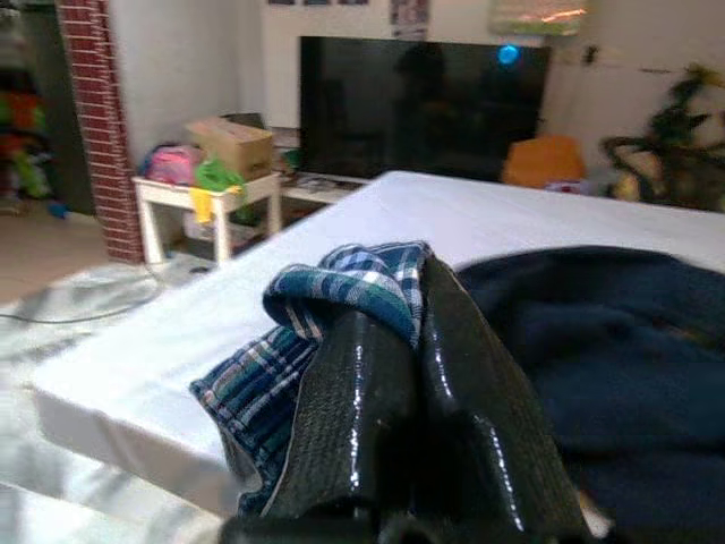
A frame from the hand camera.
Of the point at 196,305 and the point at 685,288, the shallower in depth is the point at 685,288.
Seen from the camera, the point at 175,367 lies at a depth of 30 cm.
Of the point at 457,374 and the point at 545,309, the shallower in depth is the point at 457,374.
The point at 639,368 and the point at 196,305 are 32 cm apart.
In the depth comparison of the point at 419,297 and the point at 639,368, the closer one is the point at 419,297.
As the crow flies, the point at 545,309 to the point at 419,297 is 22 cm.
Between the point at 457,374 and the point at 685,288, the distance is 28 cm.
